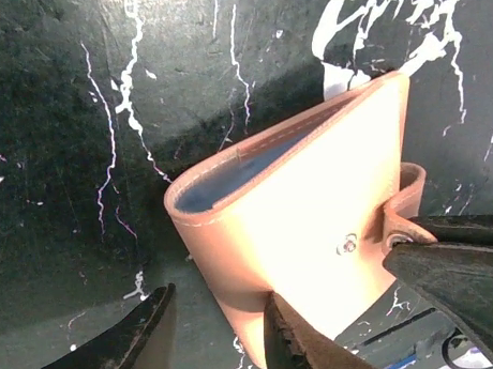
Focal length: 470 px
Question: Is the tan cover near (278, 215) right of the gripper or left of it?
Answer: Right.

